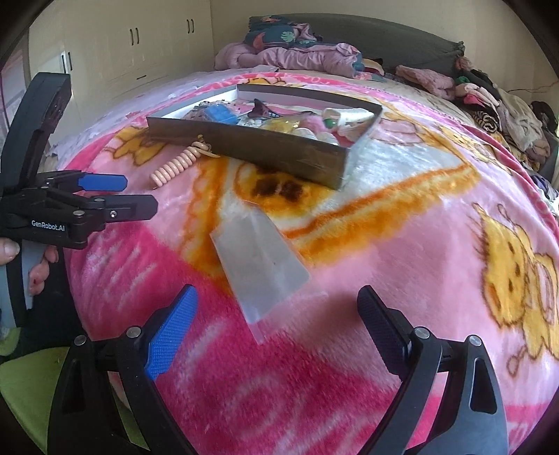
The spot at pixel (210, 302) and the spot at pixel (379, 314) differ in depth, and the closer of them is the spot at pixel (379, 314).
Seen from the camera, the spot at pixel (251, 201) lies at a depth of 176 millimeters.
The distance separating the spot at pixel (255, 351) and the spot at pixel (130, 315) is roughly 91 millimeters.
